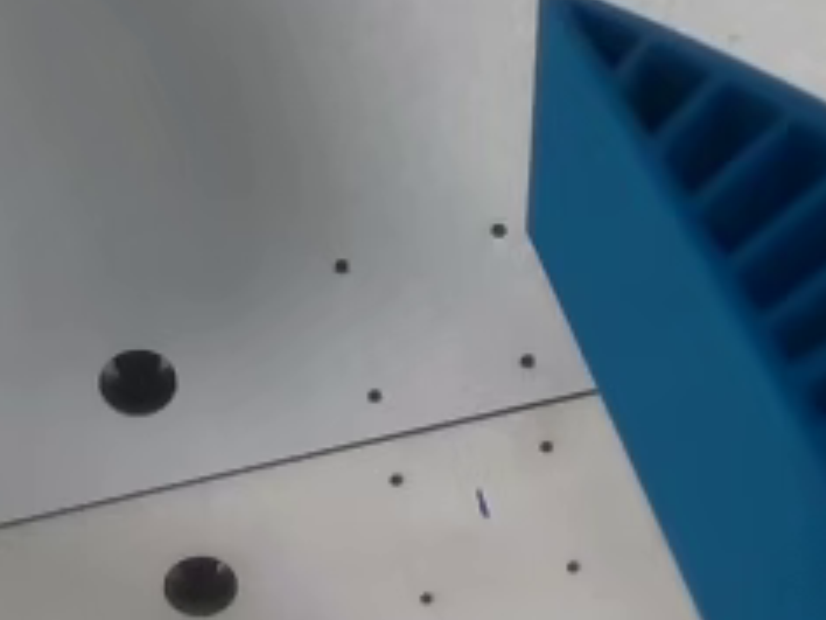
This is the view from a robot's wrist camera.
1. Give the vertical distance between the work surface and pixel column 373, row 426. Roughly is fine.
0 in.
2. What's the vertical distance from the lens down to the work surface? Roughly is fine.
16 in.
